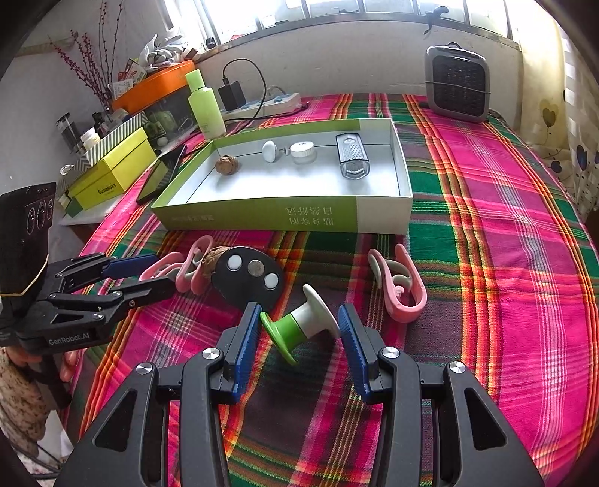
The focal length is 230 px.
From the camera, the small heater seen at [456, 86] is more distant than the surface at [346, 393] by 12.8cm.
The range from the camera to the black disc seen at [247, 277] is 14.0cm.
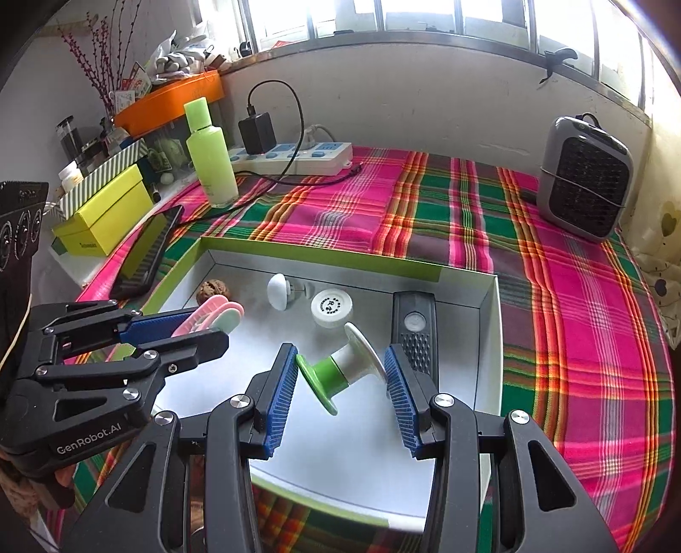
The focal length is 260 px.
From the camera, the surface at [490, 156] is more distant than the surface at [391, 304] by 20.7cm.
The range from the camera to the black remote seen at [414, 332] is 14.1cm.
